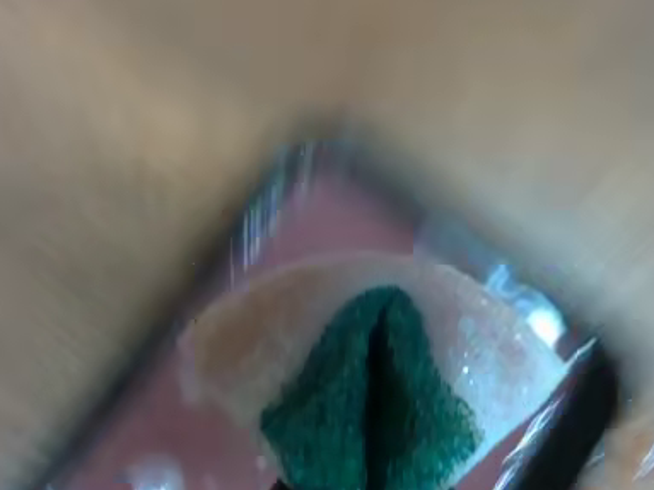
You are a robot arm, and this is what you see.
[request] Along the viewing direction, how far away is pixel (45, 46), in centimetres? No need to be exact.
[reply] Roughly 29 cm
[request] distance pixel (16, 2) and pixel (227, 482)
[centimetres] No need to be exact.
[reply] Roughly 27 cm
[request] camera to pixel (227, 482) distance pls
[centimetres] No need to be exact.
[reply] Roughly 26 cm
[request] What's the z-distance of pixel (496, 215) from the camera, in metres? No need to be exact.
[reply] Roughly 0.29 m
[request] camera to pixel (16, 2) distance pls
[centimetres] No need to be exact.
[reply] Roughly 30 cm
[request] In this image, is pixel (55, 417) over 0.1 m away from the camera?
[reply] Yes
